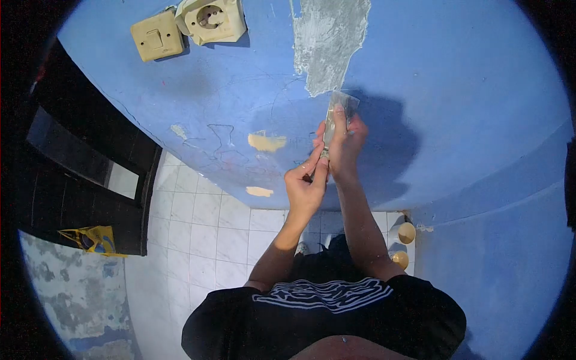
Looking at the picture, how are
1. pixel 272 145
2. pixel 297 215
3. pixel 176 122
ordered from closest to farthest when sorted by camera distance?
pixel 297 215, pixel 176 122, pixel 272 145

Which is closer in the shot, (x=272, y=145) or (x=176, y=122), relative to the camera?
(x=176, y=122)

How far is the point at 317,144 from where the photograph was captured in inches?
12.90

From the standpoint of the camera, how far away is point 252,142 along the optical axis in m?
0.48

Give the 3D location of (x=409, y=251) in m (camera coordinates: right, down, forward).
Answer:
(1.099, 0.656, 1.470)

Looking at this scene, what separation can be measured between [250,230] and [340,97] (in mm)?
1468

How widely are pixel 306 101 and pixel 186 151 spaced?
0.45 m

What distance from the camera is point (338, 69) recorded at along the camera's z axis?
0.808 ft

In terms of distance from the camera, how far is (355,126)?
0.30 metres

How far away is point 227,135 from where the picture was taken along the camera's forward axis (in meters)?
0.45

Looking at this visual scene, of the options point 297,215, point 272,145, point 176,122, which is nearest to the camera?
point 297,215

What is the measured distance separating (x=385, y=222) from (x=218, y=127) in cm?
160.1

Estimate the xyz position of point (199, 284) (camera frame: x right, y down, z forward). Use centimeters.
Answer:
(-91.1, 93.1, 135.7)

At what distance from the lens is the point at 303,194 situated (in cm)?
31.5

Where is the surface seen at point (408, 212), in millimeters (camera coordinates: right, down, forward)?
(1046, 265, 1494)

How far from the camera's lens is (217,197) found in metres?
1.70

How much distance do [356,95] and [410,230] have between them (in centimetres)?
143.2

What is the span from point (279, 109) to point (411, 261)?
6.010ft

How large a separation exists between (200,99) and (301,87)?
20.5 cm

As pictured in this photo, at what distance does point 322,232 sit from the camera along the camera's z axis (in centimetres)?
153.4

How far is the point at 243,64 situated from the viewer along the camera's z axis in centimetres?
23.8
